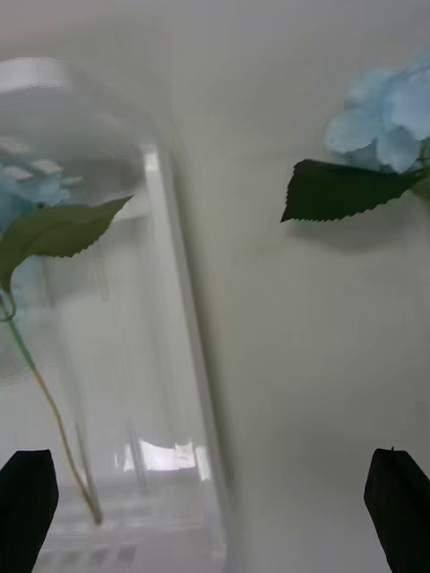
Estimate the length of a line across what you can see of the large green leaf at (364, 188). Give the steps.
True size ≈ 9.5 cm
Edge pixels: (288, 190), (410, 188)
Size in the image = √((410 − 288)² + (190 − 188)²) = 122 px
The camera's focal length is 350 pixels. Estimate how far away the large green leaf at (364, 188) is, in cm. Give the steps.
Distance from the camera = focal length × true size ÷ size in the image = 350 × 9.5 ÷ 122 = 27.3 cm
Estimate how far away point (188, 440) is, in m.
0.301
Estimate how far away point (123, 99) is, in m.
0.285
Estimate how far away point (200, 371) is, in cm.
28.0
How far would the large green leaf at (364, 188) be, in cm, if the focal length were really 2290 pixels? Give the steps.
Distance from the camera = focal length × true size ÷ size in the image = 2290 × 9.5 ÷ 122 = 178.3 cm
